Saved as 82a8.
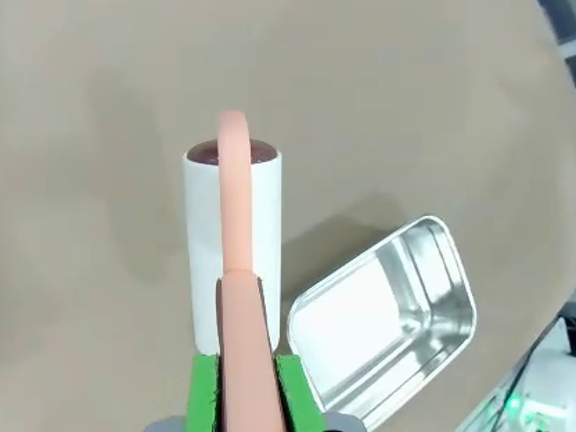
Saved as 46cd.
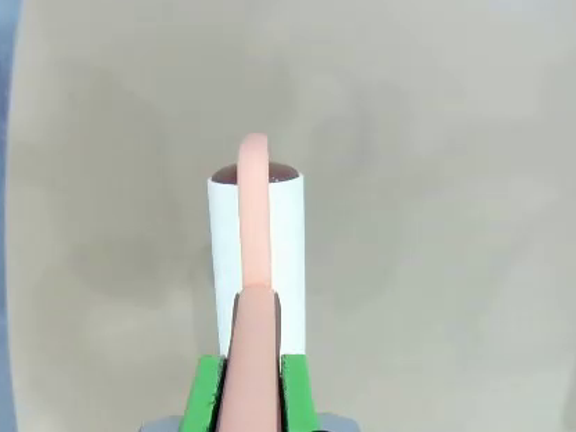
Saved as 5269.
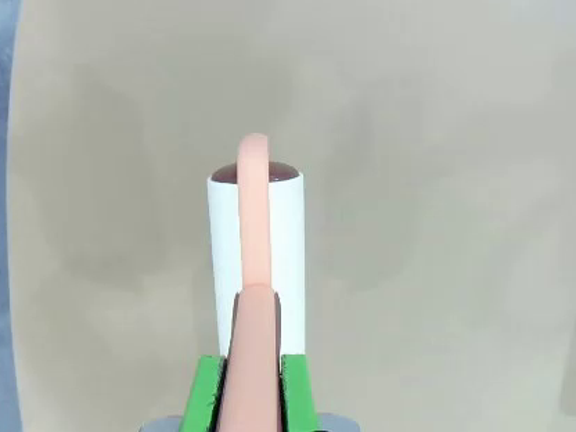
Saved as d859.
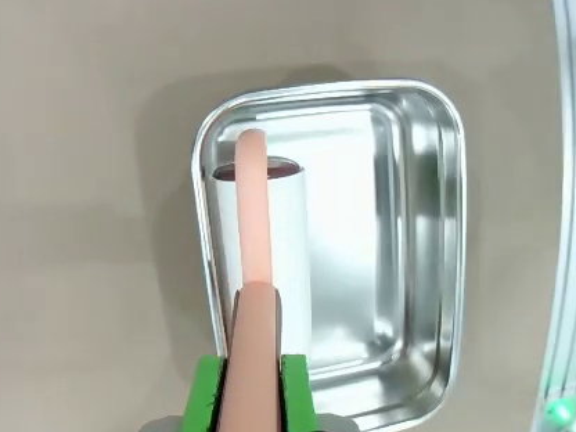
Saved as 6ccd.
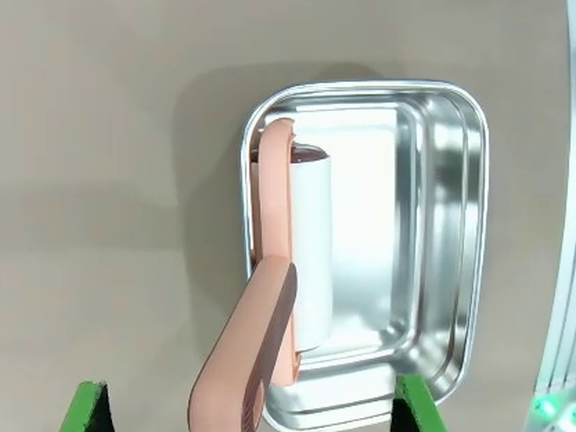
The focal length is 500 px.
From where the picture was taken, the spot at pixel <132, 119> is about 25.1 centimeters away.
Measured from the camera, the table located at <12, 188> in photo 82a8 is 30.8 centimeters away.
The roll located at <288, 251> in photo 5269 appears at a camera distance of 20.9 centimeters.
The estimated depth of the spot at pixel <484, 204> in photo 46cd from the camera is 35.9 centimeters.
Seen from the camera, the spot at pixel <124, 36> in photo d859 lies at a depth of 23.8 centimeters.
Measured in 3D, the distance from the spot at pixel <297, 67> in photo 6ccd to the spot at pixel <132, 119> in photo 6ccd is 9.2 centimeters.
